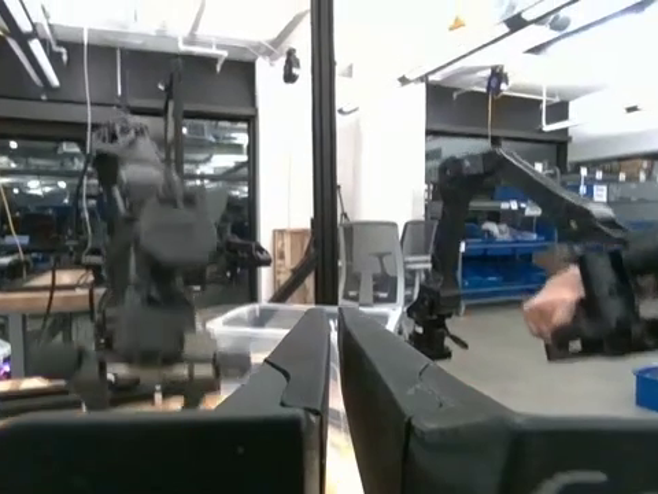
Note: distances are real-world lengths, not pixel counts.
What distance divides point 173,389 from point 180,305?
75 mm

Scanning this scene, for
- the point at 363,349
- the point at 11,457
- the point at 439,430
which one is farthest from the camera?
the point at 363,349

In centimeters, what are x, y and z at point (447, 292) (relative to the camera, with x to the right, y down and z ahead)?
(23.2, 9.1, 89.5)

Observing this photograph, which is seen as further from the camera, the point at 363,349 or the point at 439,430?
the point at 363,349

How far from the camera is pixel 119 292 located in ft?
1.29

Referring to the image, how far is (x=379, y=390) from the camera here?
7.1 cm

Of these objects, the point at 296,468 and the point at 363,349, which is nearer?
the point at 296,468

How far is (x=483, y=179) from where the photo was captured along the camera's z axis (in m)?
0.75

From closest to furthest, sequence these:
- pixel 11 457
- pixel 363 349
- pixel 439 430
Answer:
pixel 11 457 → pixel 439 430 → pixel 363 349

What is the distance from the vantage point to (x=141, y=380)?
38.1cm

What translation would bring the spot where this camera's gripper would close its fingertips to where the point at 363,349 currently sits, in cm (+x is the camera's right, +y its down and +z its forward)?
(0.4, -0.2, -2.9)

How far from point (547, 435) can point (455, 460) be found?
0.047ft

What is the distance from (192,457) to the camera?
0.04 m

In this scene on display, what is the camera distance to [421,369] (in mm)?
73

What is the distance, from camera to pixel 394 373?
71mm

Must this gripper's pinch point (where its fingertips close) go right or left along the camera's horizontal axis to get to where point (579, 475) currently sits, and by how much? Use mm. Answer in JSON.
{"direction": "right", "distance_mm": 19}

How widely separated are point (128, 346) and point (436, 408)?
0.38m

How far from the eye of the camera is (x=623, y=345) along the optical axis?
46.2 cm

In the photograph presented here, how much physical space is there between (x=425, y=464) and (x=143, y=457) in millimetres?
36

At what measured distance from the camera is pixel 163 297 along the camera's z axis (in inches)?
15.40

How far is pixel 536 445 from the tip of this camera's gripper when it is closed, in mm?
74

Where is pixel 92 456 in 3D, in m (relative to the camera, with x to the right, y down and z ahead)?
(-0.019, 0.017, 0.034)

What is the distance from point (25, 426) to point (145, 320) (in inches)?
15.04

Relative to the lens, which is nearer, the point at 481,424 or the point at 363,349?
the point at 481,424

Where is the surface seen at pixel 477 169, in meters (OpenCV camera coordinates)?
(0.241, -0.126, 0.744)

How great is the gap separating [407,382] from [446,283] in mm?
851
